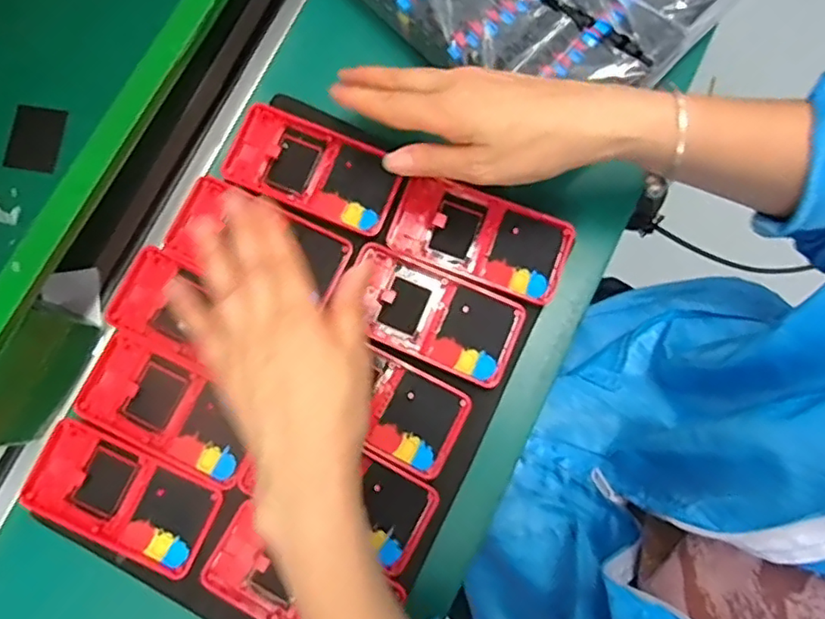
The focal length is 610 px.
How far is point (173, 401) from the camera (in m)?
0.402
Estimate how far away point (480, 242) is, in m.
0.420
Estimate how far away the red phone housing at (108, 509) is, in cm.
40.0
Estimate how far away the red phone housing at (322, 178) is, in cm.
43.8
